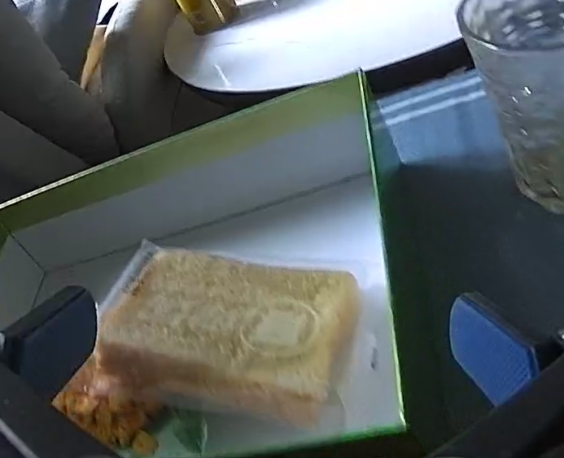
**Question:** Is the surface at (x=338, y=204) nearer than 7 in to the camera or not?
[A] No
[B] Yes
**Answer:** [A]

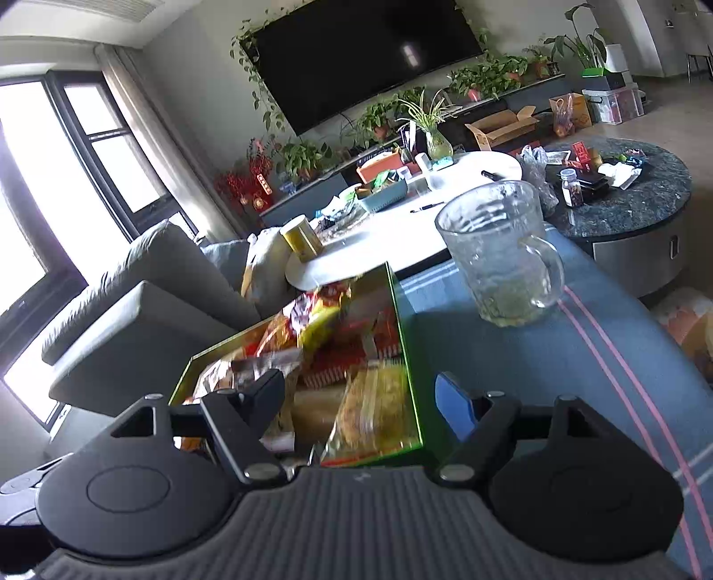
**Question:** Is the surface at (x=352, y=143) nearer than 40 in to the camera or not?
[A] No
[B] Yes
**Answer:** [A]

